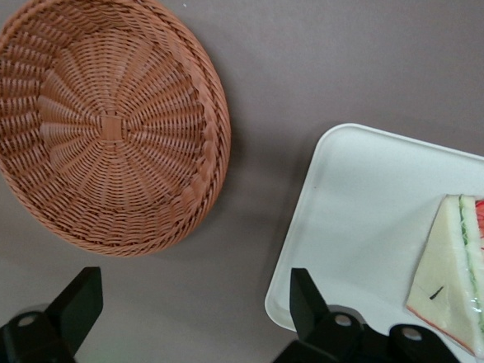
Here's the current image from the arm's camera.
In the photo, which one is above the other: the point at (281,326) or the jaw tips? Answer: the jaw tips
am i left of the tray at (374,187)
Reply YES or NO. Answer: YES
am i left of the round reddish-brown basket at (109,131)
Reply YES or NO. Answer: NO
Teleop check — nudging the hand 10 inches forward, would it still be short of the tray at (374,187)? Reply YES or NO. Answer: NO
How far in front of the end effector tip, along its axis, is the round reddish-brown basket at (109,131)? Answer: 0.232 metres
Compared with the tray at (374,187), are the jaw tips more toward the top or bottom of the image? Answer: bottom
